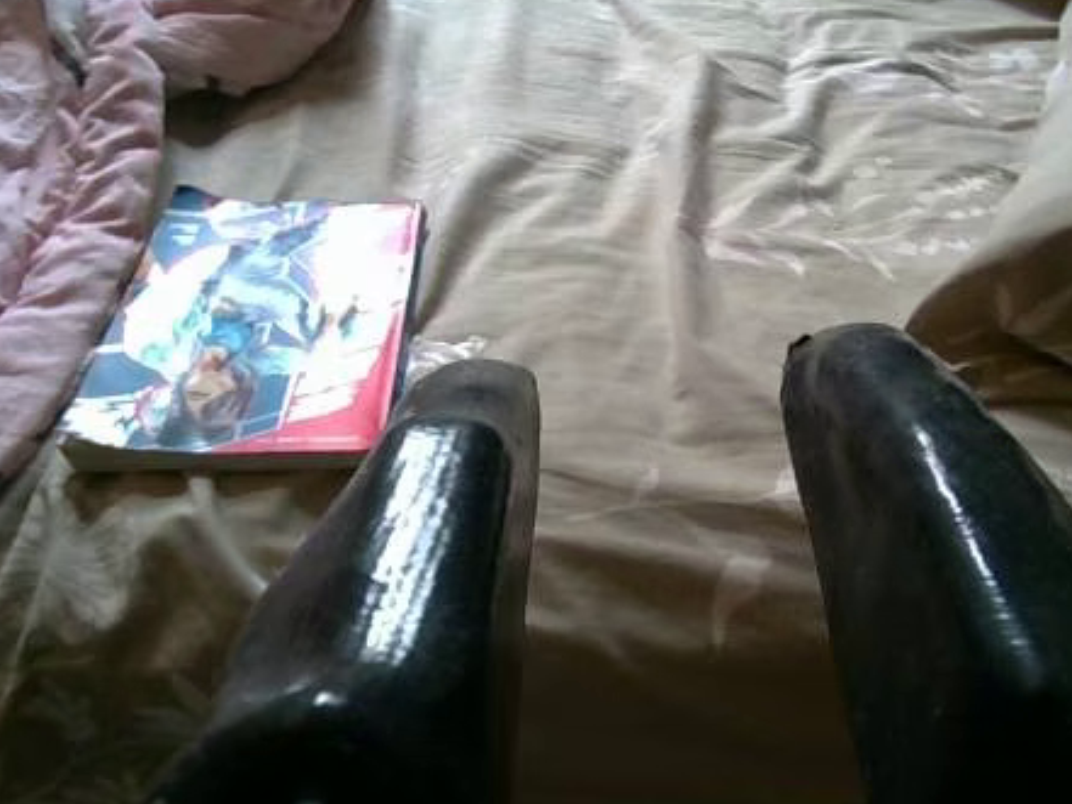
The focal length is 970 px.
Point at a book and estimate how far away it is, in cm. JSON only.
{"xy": [246, 355], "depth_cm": 51.6}
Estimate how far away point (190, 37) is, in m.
0.676
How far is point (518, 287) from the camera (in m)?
0.588
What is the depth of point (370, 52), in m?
0.767
